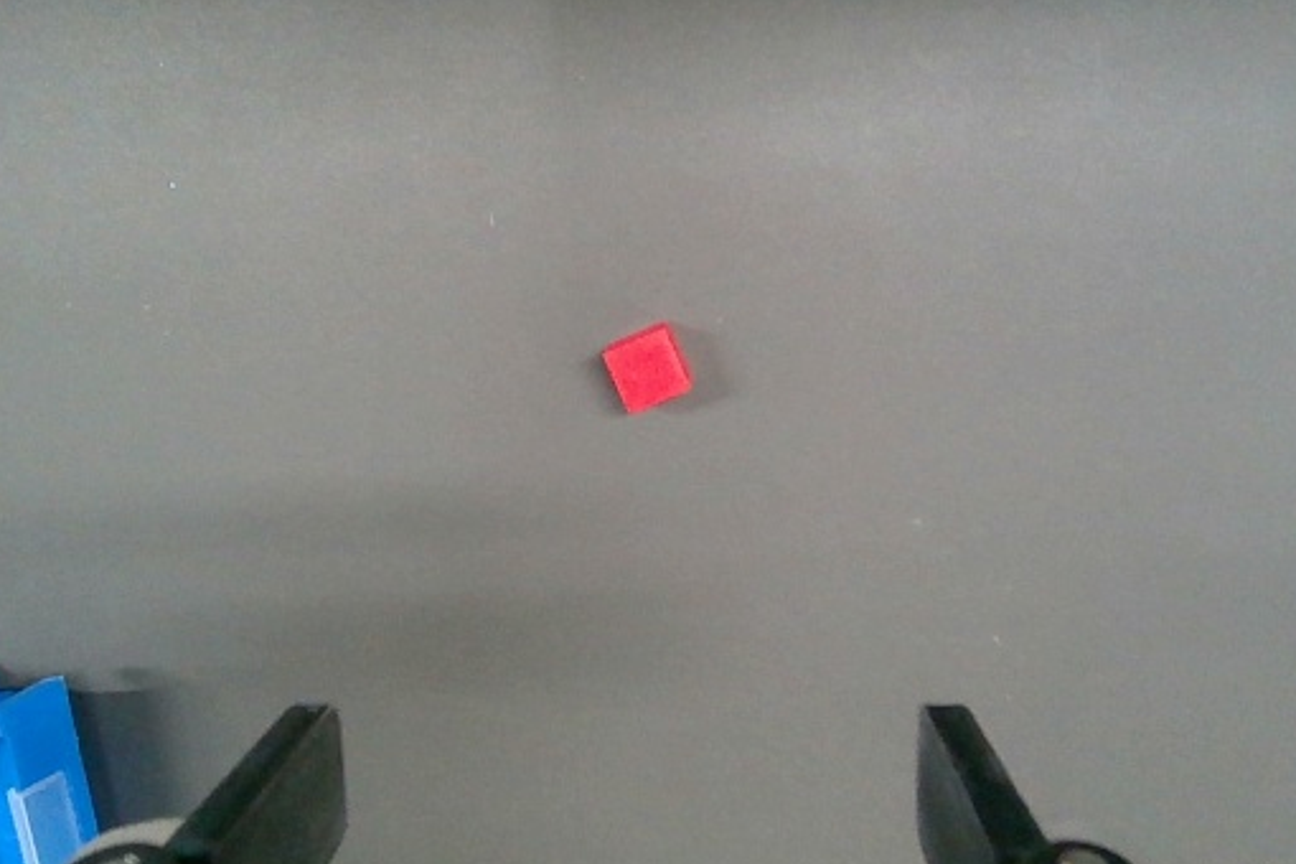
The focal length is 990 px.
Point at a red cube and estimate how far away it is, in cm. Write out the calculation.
Position in the image: (649, 367)
Opposite edges: (633, 333), (662, 401)
Span in pixels = sqrt((662 - 633)^2 + (401 - 333)^2) = 74 px
Physical span: about 3.9 cm
Distance from the camera = focal length * physical span / span in pixels = 990 * 3.9 / 74 = 52.2 cm
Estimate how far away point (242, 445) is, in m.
0.563
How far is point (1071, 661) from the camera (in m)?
0.577
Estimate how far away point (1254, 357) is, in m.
0.547
